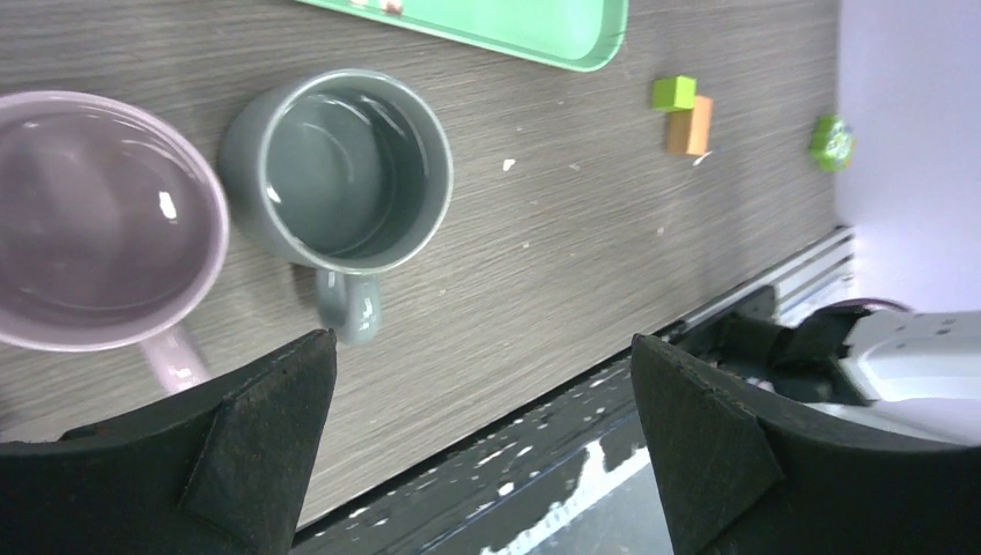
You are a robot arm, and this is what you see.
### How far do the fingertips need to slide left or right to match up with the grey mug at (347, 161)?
left 8.3cm

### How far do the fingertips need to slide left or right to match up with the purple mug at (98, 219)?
left 18.7cm

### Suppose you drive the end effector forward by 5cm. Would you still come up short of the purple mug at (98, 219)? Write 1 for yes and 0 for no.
1

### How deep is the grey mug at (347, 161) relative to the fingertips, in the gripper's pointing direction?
16.5cm

